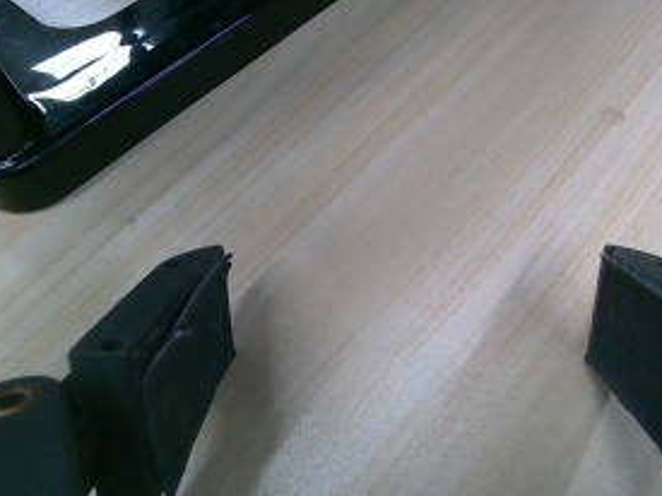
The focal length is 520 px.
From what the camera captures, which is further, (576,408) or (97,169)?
(97,169)

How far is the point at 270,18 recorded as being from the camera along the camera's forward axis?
0.464 feet

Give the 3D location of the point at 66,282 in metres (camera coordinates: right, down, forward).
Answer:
(-0.057, 0.007, 0.115)

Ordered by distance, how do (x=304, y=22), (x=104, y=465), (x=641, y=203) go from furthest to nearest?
(x=304, y=22) > (x=641, y=203) > (x=104, y=465)

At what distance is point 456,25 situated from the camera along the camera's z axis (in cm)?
15.0

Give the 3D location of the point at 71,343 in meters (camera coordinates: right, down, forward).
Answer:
(-0.052, 0.019, 0.107)

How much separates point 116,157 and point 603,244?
11.6cm

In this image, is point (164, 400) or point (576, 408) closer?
point (164, 400)

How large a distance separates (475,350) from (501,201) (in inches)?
1.47

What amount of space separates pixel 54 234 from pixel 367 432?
3.23 inches

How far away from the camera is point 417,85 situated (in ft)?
0.455

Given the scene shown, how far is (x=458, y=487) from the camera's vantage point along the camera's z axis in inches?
3.60

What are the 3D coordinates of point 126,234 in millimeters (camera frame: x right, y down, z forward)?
(-46, -3, 120)

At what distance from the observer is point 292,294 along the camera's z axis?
0.111m

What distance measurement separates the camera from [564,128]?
0.130m

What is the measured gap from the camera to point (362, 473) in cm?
9.4

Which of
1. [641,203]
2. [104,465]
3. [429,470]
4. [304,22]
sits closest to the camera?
[104,465]

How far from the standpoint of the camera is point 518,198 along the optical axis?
120mm

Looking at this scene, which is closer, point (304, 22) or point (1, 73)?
point (1, 73)

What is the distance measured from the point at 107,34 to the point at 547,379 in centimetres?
13.0

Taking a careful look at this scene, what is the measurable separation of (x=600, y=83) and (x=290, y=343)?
4.25 inches

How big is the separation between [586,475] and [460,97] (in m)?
0.093

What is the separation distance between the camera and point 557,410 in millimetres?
97
